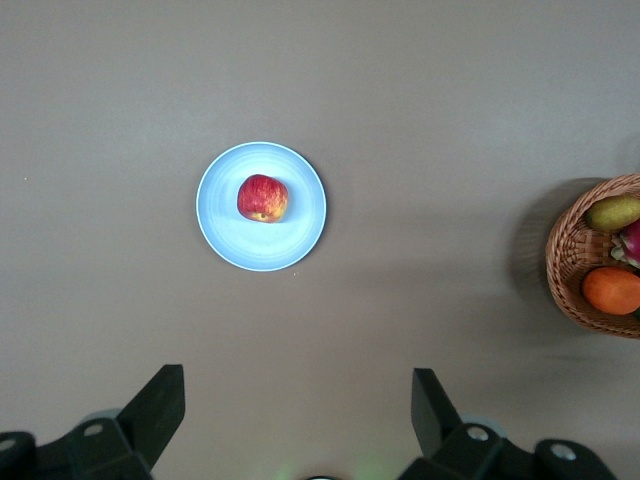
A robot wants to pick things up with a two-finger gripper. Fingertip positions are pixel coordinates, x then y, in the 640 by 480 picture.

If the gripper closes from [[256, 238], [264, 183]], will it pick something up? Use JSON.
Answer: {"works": false, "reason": "finger_hits_object"}

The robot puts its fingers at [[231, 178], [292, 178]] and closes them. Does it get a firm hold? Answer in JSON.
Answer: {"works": false, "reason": "slips"}

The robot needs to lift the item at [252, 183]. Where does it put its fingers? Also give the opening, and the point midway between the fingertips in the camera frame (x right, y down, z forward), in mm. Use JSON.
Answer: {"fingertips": [[250, 169], [276, 227]], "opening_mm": 90, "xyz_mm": [-86, -66, 560]}

